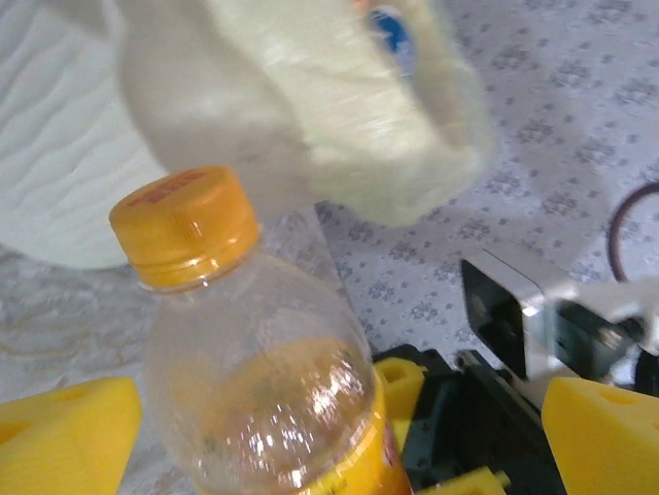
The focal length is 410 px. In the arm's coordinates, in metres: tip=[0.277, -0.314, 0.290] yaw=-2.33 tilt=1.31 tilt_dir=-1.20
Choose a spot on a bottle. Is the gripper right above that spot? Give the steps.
Bottle: pixel (266, 401)
Where the gripper would land: (291, 408)
Gap right in the picture ≈ -0.005 m
Gap up in the picture ≈ 0.001 m
Picture right, in the arm's axes = (cos(yaw), sin(yaw)) = (cos(-2.33), sin(-2.33)) = (-0.688, -0.725)
Picture up, in the arm's axes = (-sin(yaw), cos(yaw)) = (0.725, -0.688)
Move = gap right × picture right + gap up × picture up = -0.005 × (-0.688, -0.725) + 0.001 × (0.725, -0.688) = (0.004, 0.003) m
New position = tip + move = (0.277, -0.314) + (0.004, 0.003) = (0.281, -0.311) m
Length of the move = √(0.004² + 0.003²) = 0.005 m
Lined up (within 0.02 m)? 0.005 < 0.02, so yes
